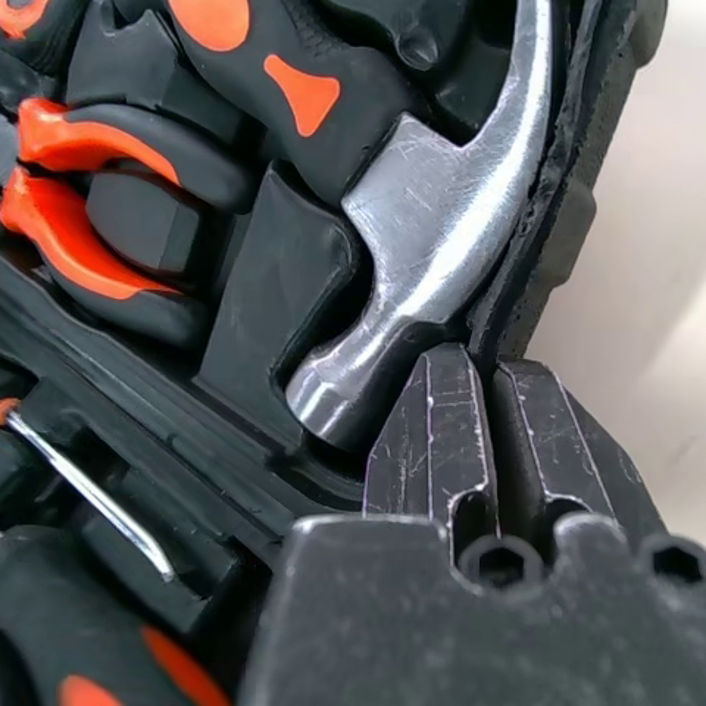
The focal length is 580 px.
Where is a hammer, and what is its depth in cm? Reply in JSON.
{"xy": [437, 250], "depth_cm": 10.8}
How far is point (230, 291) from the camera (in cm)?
13.7
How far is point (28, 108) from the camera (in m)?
0.169
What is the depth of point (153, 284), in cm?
14.9
